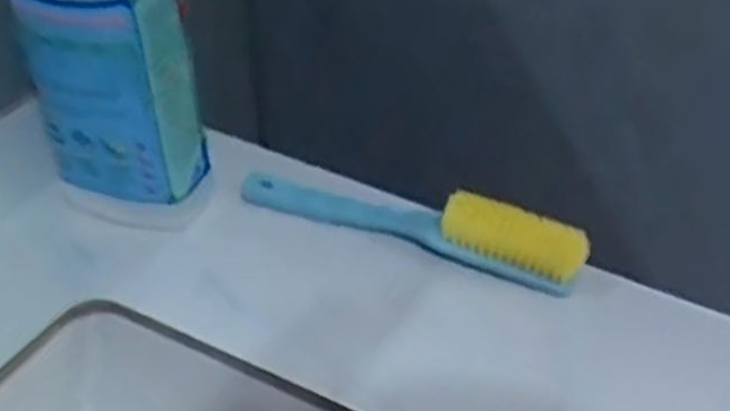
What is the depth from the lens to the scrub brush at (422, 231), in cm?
57.0
